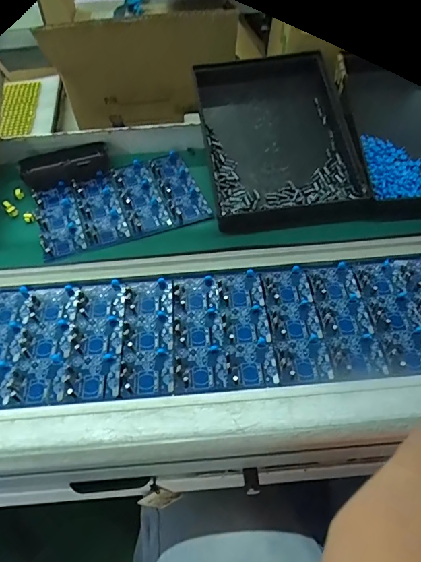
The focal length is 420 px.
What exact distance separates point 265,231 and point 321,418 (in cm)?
21.0

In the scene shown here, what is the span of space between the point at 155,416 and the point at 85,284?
175 millimetres

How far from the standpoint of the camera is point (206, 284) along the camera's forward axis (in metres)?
0.451

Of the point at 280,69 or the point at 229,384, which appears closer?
the point at 229,384

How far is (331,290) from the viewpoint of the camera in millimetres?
443

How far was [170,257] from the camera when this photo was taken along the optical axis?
0.462m

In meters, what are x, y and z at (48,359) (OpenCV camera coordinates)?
(-0.153, 0.074, 0.397)

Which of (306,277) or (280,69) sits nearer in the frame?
(306,277)

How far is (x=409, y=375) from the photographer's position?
373 millimetres

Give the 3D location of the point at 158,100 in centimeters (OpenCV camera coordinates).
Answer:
(-9.1, -31.7, 73.8)

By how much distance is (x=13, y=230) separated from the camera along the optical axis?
490mm

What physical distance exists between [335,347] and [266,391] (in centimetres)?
8.4

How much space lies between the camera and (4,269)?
1.505 ft

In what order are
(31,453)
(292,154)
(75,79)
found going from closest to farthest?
(31,453) < (292,154) < (75,79)

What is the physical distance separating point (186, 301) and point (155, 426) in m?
0.135

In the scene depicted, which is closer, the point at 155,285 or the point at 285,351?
the point at 285,351

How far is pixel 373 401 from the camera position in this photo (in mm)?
353

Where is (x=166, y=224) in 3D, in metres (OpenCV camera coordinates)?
(-0.051, -0.066, 0.489)

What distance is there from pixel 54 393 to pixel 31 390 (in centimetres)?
2.2

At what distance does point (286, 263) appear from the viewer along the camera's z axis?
0.461 metres

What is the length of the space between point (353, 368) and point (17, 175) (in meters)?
0.443

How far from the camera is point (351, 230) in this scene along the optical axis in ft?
1.525

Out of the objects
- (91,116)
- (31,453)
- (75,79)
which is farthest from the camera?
(91,116)
